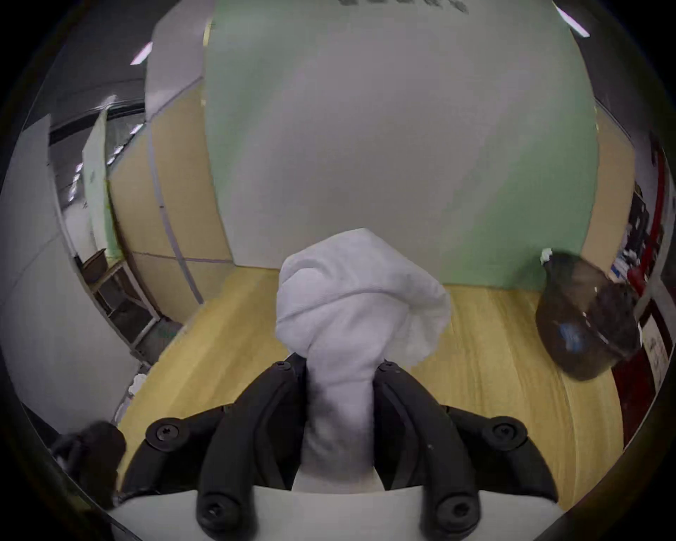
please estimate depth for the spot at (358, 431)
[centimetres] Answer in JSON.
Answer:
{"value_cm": 7.3}
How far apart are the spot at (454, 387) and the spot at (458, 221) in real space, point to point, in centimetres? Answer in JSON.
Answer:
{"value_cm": 35.1}
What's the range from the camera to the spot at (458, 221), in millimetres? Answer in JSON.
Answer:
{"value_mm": 402}
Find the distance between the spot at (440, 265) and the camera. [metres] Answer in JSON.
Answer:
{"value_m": 0.475}
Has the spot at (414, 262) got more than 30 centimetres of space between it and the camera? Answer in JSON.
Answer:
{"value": true}
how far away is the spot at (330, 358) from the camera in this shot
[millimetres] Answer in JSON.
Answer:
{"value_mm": 94}
